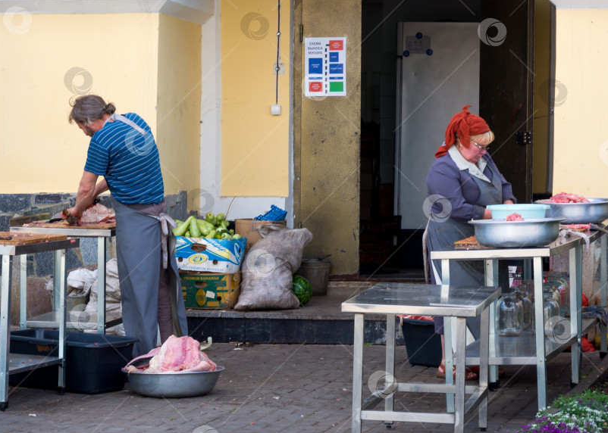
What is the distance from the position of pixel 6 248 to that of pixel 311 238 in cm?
354

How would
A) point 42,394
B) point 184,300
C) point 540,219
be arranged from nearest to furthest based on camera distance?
point 540,219, point 42,394, point 184,300

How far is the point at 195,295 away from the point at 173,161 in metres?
1.30

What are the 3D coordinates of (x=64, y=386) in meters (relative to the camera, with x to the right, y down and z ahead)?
(-1.65, 1.18, 6.04)

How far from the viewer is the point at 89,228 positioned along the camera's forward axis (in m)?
6.23

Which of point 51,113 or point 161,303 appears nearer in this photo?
point 161,303

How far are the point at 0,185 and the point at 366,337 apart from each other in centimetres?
362

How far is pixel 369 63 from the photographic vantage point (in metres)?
12.7

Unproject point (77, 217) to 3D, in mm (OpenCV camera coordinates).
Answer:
(-1634, 8, 6301)

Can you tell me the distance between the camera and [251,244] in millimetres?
8367

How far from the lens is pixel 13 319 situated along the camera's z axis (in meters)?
7.91

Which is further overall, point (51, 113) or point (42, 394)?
point (51, 113)

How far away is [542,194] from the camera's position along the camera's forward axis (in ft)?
31.1

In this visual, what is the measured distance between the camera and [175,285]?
6.62 m

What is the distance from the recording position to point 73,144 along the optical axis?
8.00 meters

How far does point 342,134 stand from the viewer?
8813 mm

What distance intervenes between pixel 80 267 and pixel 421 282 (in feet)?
11.2

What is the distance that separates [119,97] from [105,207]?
1255 mm

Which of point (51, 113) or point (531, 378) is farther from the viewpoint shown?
point (51, 113)

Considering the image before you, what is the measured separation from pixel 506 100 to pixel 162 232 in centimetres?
471

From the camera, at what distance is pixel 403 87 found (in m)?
10.5

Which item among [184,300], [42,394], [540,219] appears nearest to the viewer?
[540,219]

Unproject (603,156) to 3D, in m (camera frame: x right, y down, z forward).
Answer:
(2.65, -0.53, 7.72)
